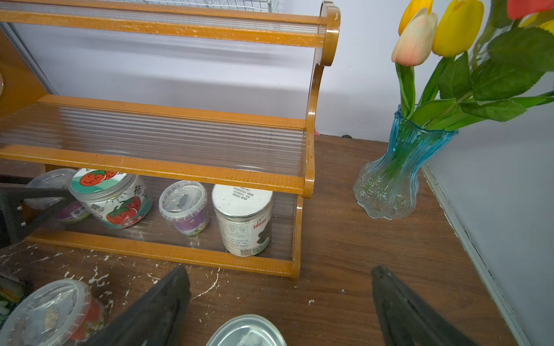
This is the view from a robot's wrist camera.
The tomato-lidded tub at <114, 195>: nearer than 30 in to the end effector's fingertips?
a) Yes
b) No

a

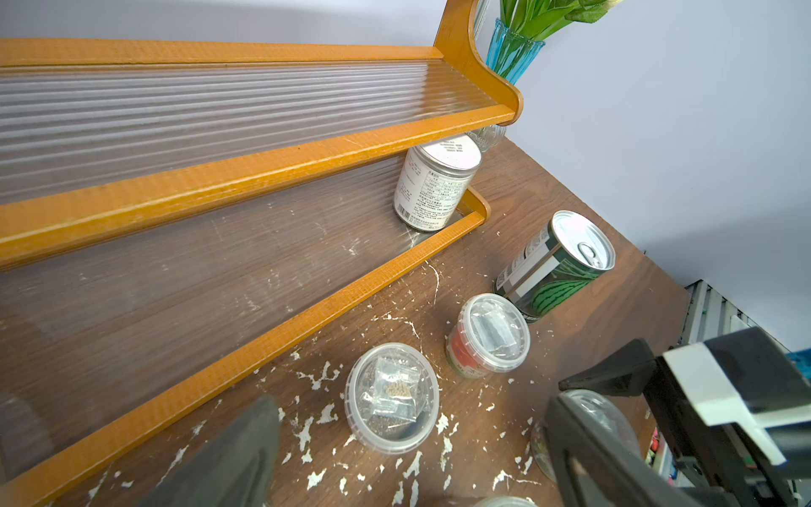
The green-striped tin at <567, 256>: nearer than 20 in to the end effector's fingertips?
a) Yes
b) No

a

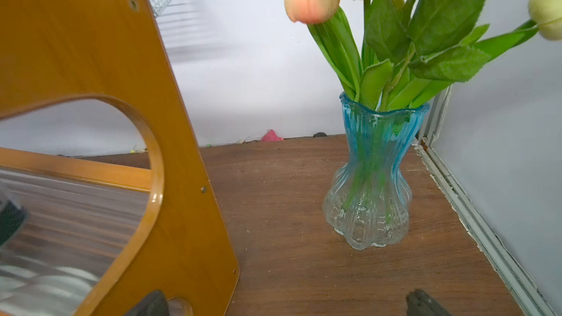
The flower vase at <368, 199>: nearer than 20 in to the end effector's fingertips?
a) Yes
b) No

a

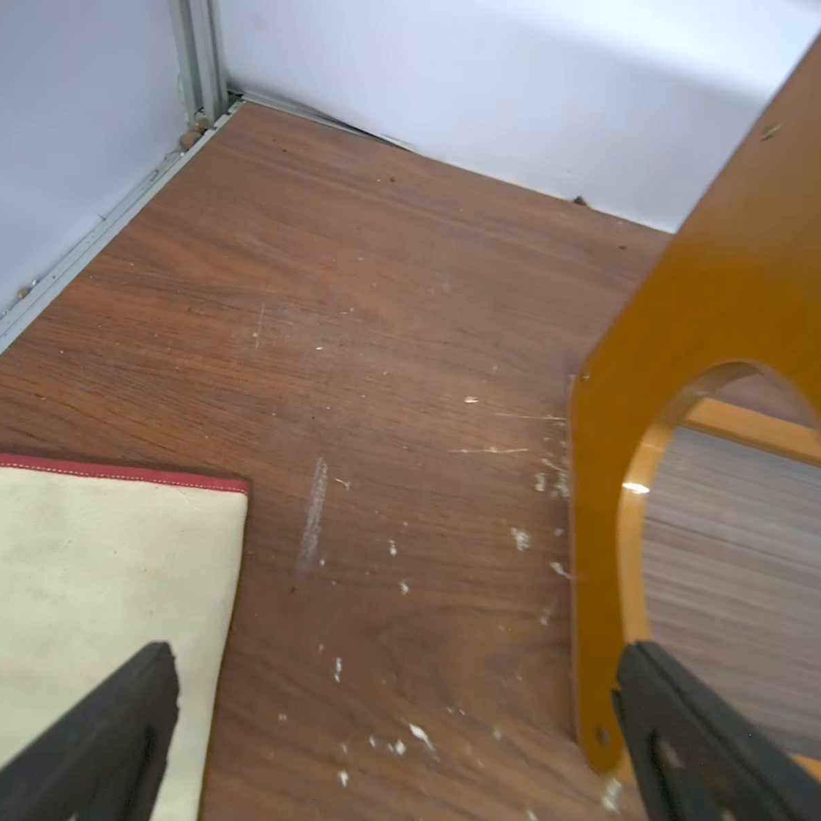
The pale cloth at <19, 574>: nearer than 13 in to the end effector's fingertips?
a) No
b) Yes

b

